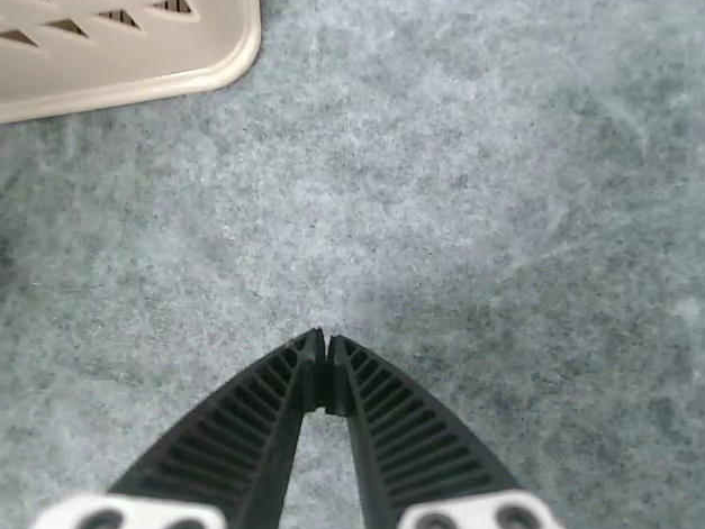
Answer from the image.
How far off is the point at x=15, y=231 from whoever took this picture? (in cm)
17.3 cm.
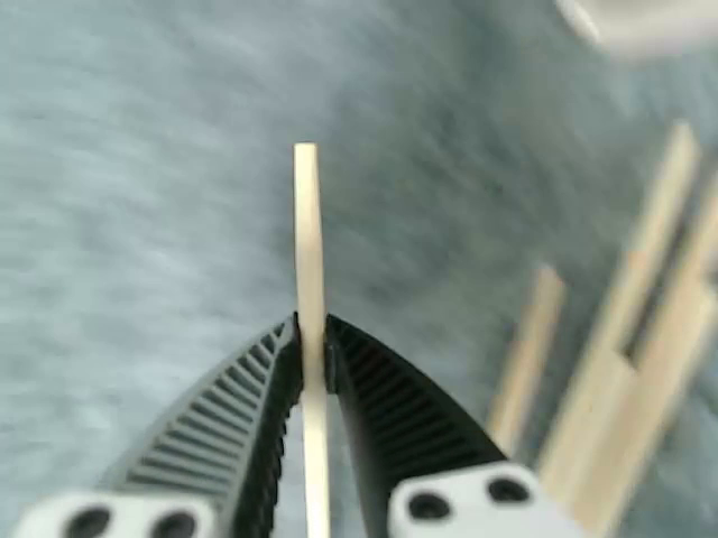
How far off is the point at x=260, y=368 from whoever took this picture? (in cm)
10.8 cm.
